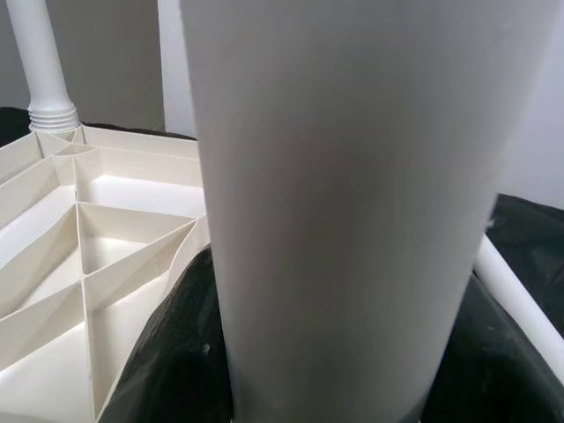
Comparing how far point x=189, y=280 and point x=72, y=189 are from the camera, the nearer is point x=189, y=280.
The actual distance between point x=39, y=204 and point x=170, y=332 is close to 14.4 inches.
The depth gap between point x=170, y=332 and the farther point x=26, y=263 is 8.1 inches.
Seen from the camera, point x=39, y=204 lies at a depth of 13.8 inches.
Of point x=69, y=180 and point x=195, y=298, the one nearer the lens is point x=195, y=298.
